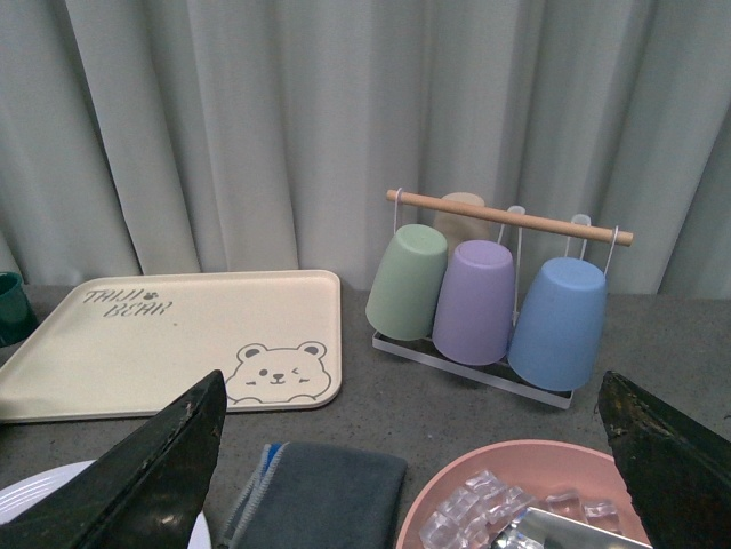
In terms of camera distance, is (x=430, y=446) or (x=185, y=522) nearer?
(x=185, y=522)

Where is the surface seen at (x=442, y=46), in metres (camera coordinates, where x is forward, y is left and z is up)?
(0.532, -0.090, 0.275)

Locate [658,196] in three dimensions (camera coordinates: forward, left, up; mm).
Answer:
(603, -391, 112)

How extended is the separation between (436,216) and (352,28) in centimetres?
22.7

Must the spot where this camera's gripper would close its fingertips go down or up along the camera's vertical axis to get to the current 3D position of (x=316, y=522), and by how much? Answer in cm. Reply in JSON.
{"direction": "down", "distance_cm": 16.3}

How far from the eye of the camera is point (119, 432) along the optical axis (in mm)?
448

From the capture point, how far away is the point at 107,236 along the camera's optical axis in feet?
2.047

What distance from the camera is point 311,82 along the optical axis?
1.778ft

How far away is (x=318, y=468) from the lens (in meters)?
0.386

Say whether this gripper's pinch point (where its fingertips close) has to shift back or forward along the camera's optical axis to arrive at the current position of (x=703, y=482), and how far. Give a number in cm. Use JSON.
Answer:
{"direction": "back", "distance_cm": 2.8}

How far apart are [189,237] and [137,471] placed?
611 mm

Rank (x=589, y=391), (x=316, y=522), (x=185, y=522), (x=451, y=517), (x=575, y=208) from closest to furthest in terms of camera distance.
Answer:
1. (x=185, y=522)
2. (x=451, y=517)
3. (x=316, y=522)
4. (x=589, y=391)
5. (x=575, y=208)

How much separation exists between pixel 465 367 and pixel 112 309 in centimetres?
47.7

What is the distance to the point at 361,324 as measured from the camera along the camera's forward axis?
1.999ft

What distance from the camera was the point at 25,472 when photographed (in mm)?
410

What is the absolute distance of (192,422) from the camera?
8.2cm

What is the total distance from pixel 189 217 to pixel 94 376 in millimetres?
240

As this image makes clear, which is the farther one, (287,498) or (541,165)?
(541,165)

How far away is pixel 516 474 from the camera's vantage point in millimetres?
315

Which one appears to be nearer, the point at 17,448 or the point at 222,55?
the point at 17,448

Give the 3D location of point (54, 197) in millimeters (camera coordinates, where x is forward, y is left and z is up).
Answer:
(596, 412, 109)

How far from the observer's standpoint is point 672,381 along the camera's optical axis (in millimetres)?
506

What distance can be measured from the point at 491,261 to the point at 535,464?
17.5 cm

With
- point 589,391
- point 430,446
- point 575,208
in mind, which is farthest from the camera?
point 575,208

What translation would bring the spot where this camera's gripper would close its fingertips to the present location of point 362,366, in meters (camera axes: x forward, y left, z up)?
(0.430, 0.012, -0.078)

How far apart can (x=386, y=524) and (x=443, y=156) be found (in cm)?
43.8

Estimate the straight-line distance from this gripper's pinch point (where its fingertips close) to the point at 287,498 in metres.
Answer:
0.312
